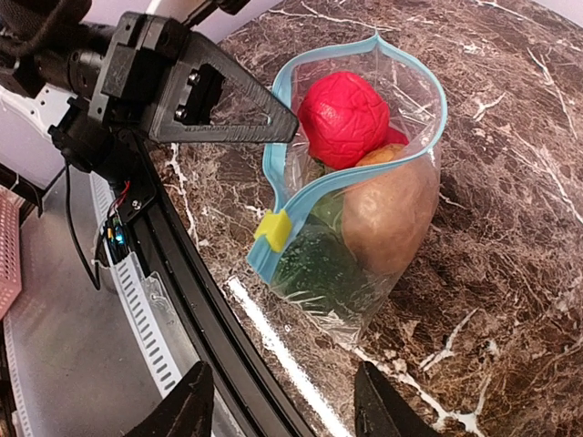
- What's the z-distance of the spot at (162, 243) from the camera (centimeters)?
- Looks like 37.4 cm.
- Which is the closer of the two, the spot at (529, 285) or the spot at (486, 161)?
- That would be the spot at (529, 285).
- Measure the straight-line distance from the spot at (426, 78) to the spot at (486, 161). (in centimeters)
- Just about 17.4 cm.
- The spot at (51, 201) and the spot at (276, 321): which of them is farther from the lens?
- That would be the spot at (51, 201).
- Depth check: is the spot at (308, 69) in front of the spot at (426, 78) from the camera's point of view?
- no
